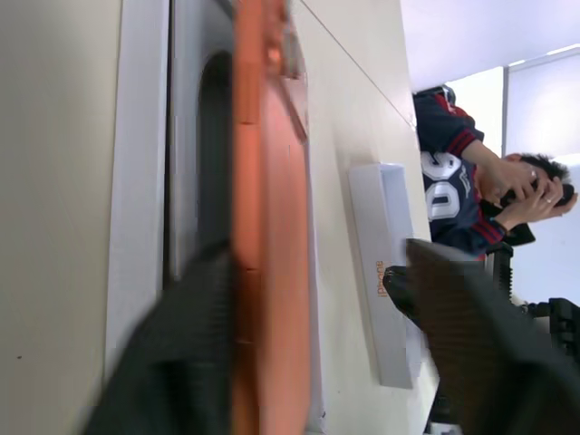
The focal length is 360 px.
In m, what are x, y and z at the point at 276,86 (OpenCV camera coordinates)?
(-0.004, -0.039, 0.104)

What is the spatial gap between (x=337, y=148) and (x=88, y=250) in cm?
26.0

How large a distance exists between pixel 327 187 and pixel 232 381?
0.779 feet

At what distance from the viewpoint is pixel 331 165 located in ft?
1.023

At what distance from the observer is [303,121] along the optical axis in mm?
139

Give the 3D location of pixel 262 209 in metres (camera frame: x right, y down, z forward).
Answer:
(-0.007, -0.002, 0.089)

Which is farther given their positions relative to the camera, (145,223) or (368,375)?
(368,375)

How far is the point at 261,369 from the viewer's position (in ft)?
0.274

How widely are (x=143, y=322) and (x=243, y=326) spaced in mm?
23

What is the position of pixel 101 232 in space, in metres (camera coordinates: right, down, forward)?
(-0.055, 0.004, 0.104)

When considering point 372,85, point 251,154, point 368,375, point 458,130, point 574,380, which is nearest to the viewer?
point 574,380

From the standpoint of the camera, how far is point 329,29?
32.9 centimetres

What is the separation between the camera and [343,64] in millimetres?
362

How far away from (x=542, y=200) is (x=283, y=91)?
1.045 meters

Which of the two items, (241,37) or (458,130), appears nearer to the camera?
(241,37)

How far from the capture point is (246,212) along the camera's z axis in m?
0.086

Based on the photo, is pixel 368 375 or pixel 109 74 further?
pixel 368 375

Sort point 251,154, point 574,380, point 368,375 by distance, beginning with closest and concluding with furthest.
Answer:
point 574,380, point 251,154, point 368,375

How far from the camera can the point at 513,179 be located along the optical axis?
3.085ft

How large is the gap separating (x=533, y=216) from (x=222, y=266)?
1072 mm

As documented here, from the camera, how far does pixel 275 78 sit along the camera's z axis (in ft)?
0.338

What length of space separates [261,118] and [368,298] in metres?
0.288

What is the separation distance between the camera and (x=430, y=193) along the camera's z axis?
95.4 centimetres
